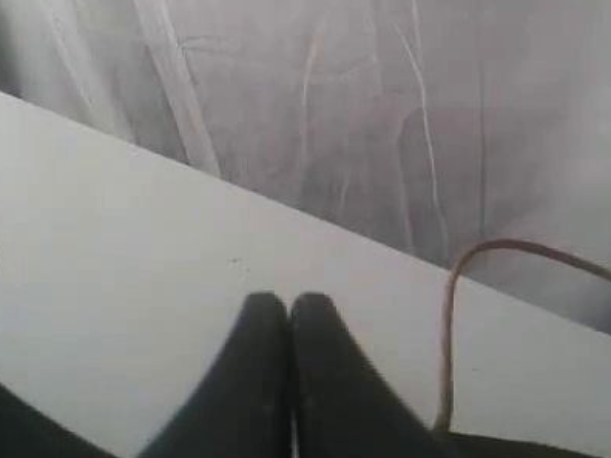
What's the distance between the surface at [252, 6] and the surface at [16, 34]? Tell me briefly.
Just about 488 millimeters.
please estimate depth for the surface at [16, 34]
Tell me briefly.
Roughly 1039 millimeters from the viewpoint.
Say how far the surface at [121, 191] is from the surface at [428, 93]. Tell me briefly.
Roughly 299 millimeters.
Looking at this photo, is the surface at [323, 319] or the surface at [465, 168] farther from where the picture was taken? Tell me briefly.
The surface at [465, 168] is deeper.
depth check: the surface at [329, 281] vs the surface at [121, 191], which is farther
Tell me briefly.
The surface at [121, 191].
